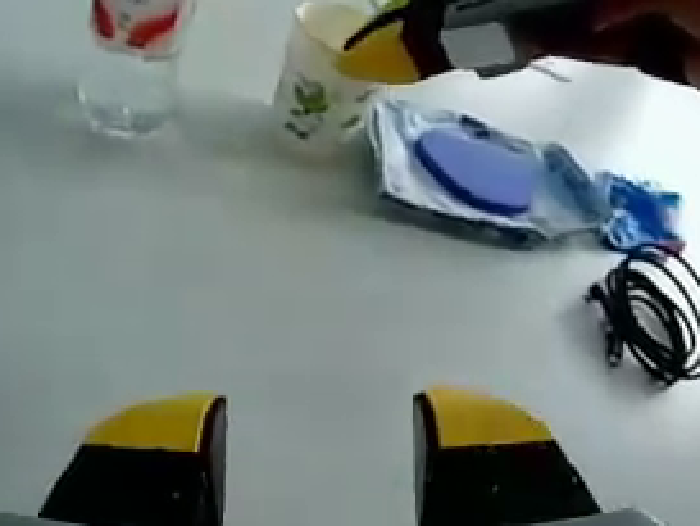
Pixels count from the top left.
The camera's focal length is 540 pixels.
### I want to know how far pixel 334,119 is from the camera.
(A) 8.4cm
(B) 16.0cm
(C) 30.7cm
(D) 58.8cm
(C)

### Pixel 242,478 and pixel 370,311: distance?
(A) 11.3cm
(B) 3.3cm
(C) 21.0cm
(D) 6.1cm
(A)

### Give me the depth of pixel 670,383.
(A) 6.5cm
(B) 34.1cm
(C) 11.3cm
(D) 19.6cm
(B)

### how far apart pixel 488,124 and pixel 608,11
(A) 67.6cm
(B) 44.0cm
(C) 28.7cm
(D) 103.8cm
(C)

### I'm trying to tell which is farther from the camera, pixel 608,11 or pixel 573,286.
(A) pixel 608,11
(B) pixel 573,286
(B)

